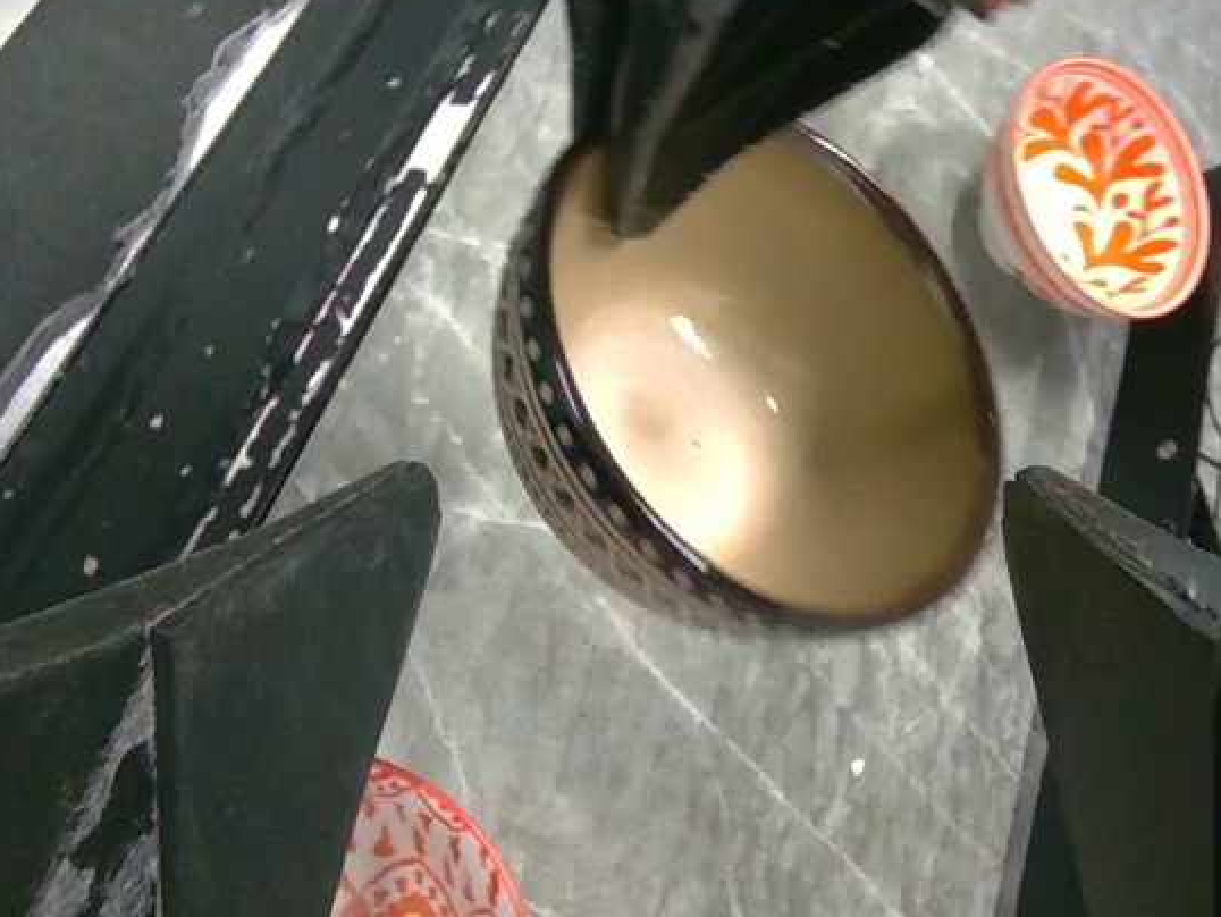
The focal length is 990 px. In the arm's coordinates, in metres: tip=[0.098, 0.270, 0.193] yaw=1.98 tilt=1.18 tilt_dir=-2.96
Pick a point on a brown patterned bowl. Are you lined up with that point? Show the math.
Brown patterned bowl: pixel (747, 411)
Going straight down, the gripper lands at: (449, 553)
Error right in the image ≈ 0.040 m
Error up in the image ≈ 0.029 m
Image right, in the arm's axes = (cos(yaw), sin(yaw)) = (cos(1.98), sin(1.98)) = (-0.398, 0.917)
Image up, in the arm's axes = (-sin(yaw), cos(yaw)) = (-0.917, -0.398)
Move = error right × image right + error up × image up = 0.040 × (-0.398, 0.917) + 0.029 × (-0.917, -0.398) = (-0.043, 0.025) m
Target = tip + move = (0.098, 0.270) + (-0.043, 0.025) = (0.055, 0.295) m
Length of the move = √((-0.043)² + 0.025²) = 0.050 m
Lined up (within 0.02 m)? 0.050 ≥ 0.02, so no
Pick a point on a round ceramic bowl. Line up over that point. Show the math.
Round ceramic bowl: pixel (1095, 212)
Going straight down, the gripper lands at: (449, 553)
Error right in the image ≈ 0.278 m
Error up in the image ≈ 0.167 m
Image right, in the arm's axes = (cos(yaw), sin(yaw)) = (cos(1.98), sin(1.98)) = (-0.398, 0.917)
Image up, in the arm's axes = (-sin(yaw), cos(yaw)) = (-0.917, -0.398)
Move = error right × image right + error up × image up = 0.278 × (-0.398, 0.917) + 0.167 × (-0.917, -0.398) = (-0.264, 0.188) m
Target = tip + move = (0.098, 0.270) + (-0.264, 0.188) = (-0.166, 0.458) m
Length of the move = √((-0.264)² + 0.188²) = 0.324 m
Lined up already (within 0.02 m)? 0.324 ≥ 0.02, so no
